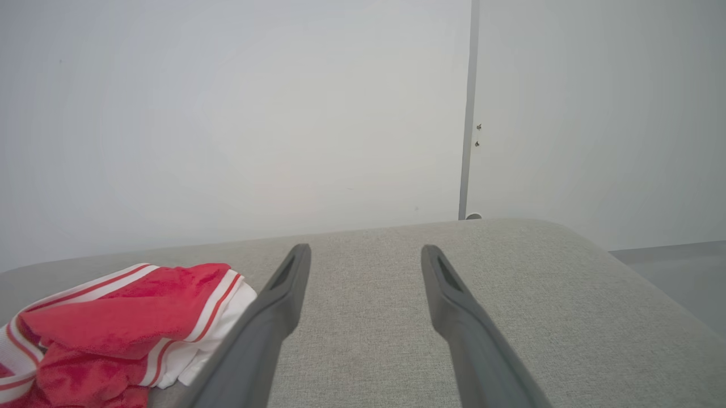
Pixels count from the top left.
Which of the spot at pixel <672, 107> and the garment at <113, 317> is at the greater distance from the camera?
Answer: The spot at pixel <672, 107>, by depth.
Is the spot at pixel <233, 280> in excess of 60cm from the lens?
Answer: no
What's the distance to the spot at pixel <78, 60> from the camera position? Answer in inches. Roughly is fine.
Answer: Close to 19in.
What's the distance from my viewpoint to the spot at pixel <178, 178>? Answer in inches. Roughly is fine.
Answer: It's 23in away.
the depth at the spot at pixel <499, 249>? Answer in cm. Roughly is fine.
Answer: Looks like 40cm.
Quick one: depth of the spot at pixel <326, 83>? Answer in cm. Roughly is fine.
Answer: Roughly 54cm from the viewpoint.
